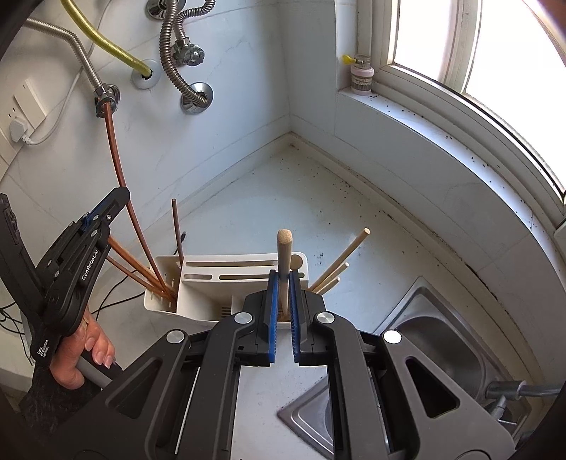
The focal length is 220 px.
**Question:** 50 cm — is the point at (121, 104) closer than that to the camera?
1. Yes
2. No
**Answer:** 1. Yes

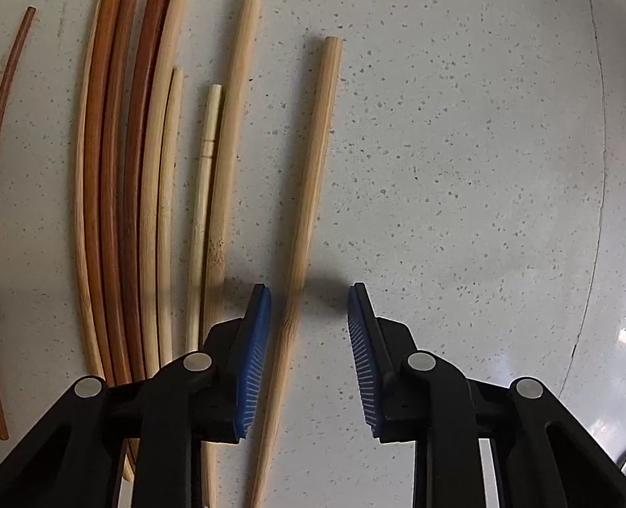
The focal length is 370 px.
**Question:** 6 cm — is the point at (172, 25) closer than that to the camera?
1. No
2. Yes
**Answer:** 1. No

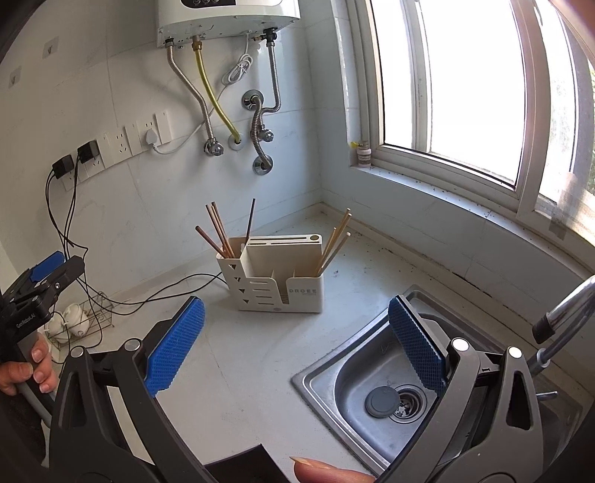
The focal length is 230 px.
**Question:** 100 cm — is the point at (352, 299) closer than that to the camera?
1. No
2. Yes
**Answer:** 2. Yes

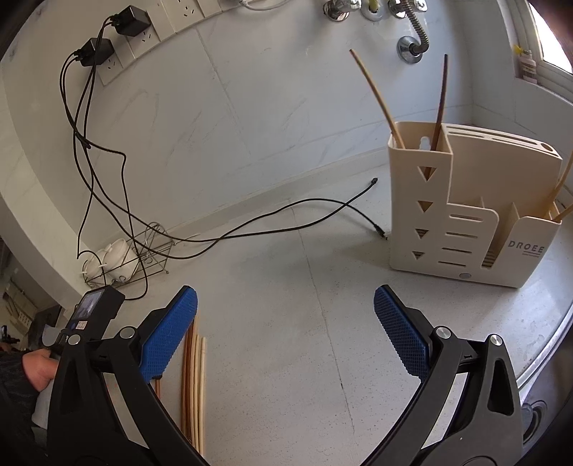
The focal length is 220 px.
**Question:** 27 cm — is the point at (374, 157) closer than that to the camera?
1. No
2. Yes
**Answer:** 1. No

